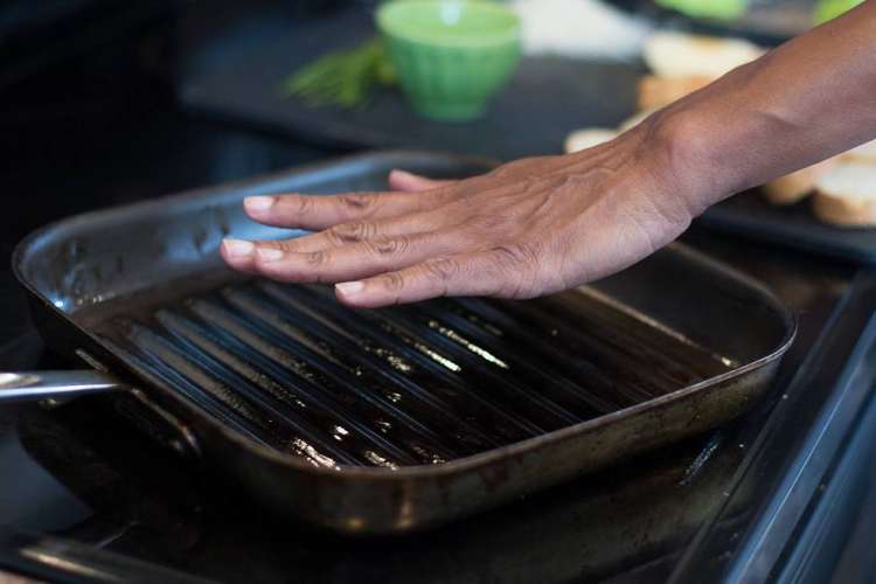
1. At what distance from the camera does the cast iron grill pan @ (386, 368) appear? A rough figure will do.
72cm
